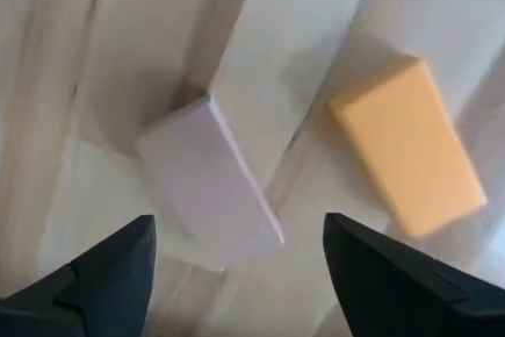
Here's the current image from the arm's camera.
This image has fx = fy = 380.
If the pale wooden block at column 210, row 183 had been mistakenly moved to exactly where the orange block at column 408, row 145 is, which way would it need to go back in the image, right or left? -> left
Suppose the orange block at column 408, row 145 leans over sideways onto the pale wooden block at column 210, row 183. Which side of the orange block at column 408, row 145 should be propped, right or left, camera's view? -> left
